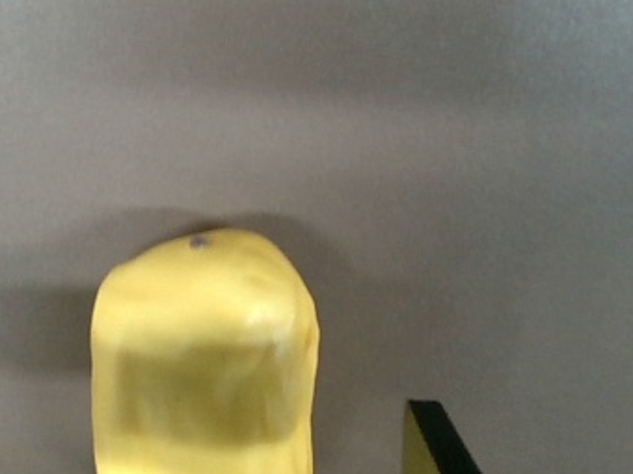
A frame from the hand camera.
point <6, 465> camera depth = 204mm
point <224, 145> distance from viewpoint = 184mm
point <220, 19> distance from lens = 174mm
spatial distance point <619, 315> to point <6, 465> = 177mm
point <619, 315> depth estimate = 211mm
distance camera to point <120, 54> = 173mm
